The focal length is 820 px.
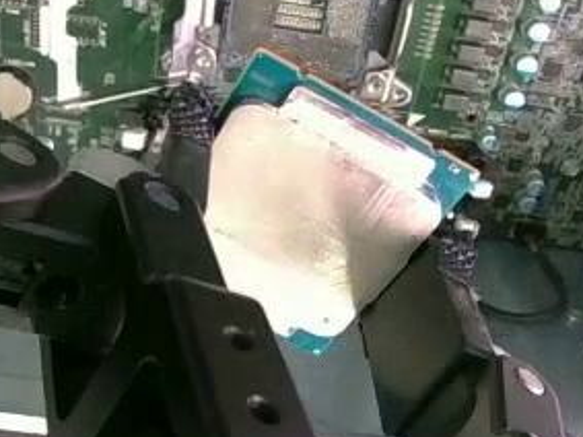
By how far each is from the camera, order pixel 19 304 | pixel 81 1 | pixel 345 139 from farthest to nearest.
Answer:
pixel 81 1
pixel 345 139
pixel 19 304

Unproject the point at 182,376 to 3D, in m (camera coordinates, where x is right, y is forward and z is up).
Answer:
(-0.011, 0.079, -0.016)

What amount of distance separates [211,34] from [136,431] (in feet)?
0.852

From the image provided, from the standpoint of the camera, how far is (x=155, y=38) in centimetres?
32.7

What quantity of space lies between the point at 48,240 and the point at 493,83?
0.270 m

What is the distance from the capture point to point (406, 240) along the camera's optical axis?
0.146 metres

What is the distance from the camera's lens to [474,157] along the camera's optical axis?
35.4cm

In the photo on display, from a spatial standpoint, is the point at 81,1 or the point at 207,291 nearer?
the point at 207,291

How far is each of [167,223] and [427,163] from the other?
0.185ft

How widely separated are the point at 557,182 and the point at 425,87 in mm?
77

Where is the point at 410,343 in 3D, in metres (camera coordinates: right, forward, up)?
(0.020, 0.139, -0.021)

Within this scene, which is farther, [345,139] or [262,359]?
[345,139]

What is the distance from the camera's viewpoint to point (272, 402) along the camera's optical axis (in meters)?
0.079

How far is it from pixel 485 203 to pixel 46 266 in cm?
28.0

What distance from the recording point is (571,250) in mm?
385

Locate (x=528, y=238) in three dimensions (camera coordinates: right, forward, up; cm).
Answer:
(10.7, 37.8, -0.9)

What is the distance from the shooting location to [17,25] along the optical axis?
1.059 ft

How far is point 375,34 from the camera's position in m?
0.327

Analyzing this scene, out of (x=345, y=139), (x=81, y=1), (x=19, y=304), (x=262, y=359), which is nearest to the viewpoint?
(x=262, y=359)

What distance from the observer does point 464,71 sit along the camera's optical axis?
0.334m

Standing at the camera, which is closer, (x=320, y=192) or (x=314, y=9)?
(x=320, y=192)

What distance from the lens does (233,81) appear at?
0.336m
